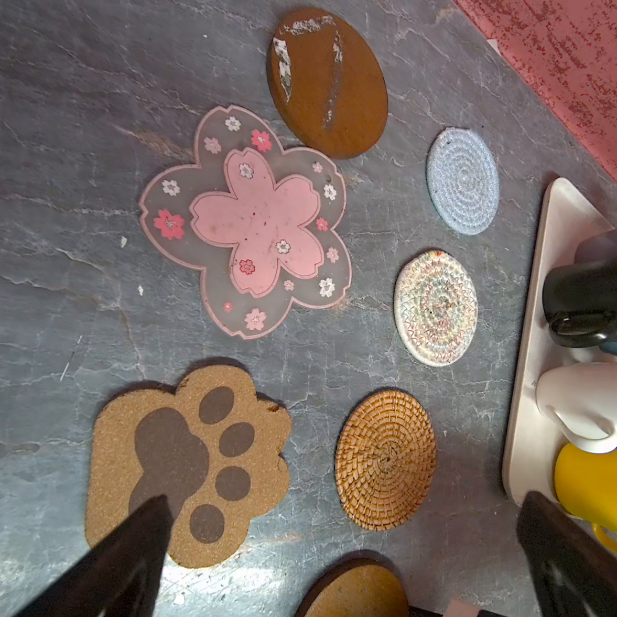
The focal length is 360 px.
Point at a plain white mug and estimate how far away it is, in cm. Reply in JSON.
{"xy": [605, 402], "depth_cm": 34.7}
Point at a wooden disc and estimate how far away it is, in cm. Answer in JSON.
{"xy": [325, 77], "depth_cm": 28.7}
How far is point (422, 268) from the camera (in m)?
0.34
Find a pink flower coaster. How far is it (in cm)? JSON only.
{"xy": [241, 213], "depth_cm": 25.5}
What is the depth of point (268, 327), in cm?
25.9
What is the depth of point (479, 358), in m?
0.38
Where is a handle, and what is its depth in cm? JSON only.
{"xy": [574, 333], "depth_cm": 38.9}
